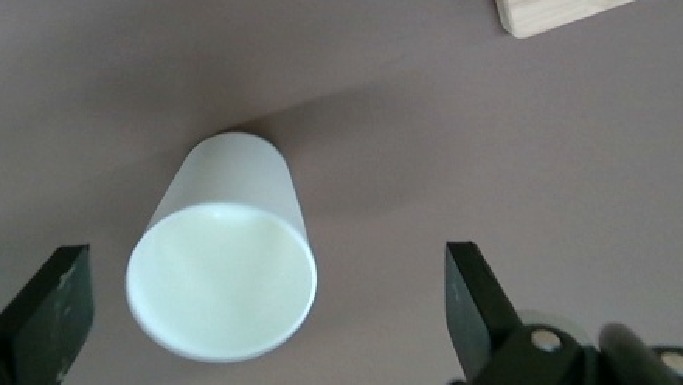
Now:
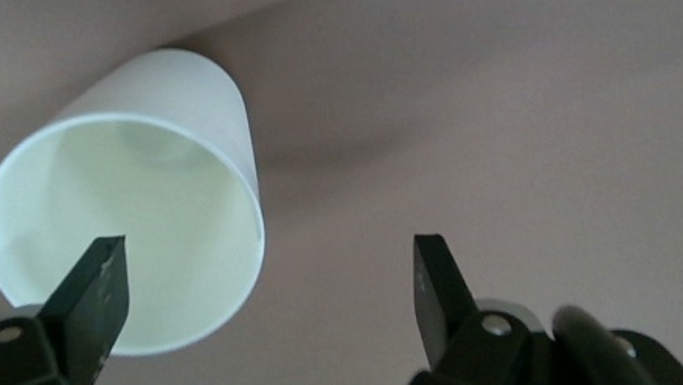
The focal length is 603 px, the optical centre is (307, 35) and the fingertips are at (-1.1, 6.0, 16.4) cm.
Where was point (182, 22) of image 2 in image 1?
[240, 113]
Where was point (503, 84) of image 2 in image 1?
[485, 159]
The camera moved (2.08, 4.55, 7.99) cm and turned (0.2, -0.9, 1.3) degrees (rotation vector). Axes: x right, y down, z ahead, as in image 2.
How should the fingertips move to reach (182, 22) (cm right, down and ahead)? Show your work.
Match in image 1: (240, 113)
Lens distortion: small
With the camera's turn undone = (240, 113) rotated by (-0.2, 0.9, -1.3) degrees = (251, 116)
Shift in y = 116 − 22 = 94 px
Pixels from centre = 116 − 35 = 81 px
Depth = (focal length × move down − pixels from centre × move ahead) / shift = (603 × 4.55 − 81 × 7.99) / 94 = (2743.65 − 647.19) / 94 = 2096.46 / 94 = 22.3 cm
Right of the camera = (x − centre x) × depth / focal length = (182 − 307) × 22.3 / 603 = -4.6 cm
Down from the camera = (y − centre y) × depth / focal length = (22 − 35) × 22.3 / 603 = -0.5 cm
Offset = (right, down, depth) − fingertips = (-4.6, -0.5, 22.3) − (-1.1, 6.0, 16.4) = (-3.5, -6.5, 5.9) cm
Between the fingers? no
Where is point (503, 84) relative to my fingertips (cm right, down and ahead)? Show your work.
Match in image 1: (485, 159)
Lens distortion: small
With the camera's turn undone = (485, 159) rotated by (-0.2, 0.9, -1.3) degrees = (498, 158)
Shift in y = 158 − 84 = 74 px
Pixels from centre = 158 − 35 = 123 px
Depth = (focal length × move down − pixels from centre × move ahead) / shift = (603 × 4.55 − 123 × 7.99) / 74 = (2743.65 − 982.77) / 74 = 1760.88 / 74 = 23.8 cm
Right of the camera = (x − centre x) × depth / focal length = (503 − 307) × 23.8 / 603 = 7.7 cm
Down from the camera = (y − centre y) × depth / focal length = (84 − 35) × 23.8 / 603 = 1.9 cm
Offset = (right, down, depth) − fingertips = (7.7, 1.9, 23.8) − (-1.1, 6.0, 16.4) = (8.8, -4.1, 7.4) cm
Between the fingers? no
